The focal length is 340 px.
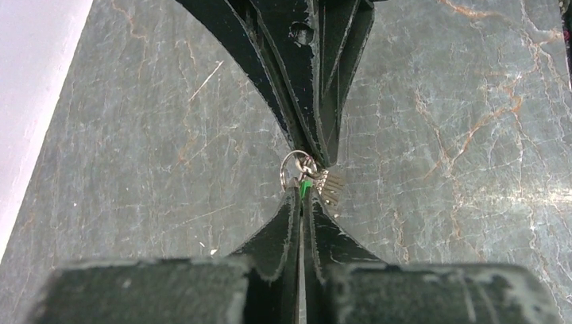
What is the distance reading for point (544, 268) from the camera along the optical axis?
0.242 meters

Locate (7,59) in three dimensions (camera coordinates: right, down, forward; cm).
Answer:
(-43.4, -16.0, 55.6)

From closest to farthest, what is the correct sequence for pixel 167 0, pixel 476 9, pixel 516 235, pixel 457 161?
pixel 516 235 → pixel 457 161 → pixel 476 9 → pixel 167 0

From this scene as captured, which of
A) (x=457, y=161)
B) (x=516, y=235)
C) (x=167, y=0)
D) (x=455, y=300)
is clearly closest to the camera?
(x=455, y=300)

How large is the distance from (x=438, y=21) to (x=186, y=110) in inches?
12.47

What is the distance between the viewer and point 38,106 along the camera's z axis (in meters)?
0.591

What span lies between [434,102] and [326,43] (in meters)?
0.206

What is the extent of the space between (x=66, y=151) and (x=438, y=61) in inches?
21.01

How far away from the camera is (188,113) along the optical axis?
450 mm

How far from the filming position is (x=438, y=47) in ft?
1.075

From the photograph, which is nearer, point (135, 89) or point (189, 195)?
point (189, 195)

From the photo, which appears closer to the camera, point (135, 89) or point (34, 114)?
point (135, 89)

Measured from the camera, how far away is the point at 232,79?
43.4 cm

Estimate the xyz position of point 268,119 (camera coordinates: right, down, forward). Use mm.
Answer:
(-20, -48, 391)

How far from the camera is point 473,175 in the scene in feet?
0.922

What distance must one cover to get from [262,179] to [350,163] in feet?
0.320

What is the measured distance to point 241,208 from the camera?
37.2 centimetres

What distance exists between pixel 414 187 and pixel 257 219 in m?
0.159

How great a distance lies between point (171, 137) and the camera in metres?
0.449

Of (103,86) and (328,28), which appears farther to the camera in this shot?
(103,86)

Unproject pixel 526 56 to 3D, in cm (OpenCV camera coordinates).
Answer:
(21.4, -9.4, 28.8)

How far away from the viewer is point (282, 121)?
15.1cm

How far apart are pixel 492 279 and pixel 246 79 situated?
0.414 m
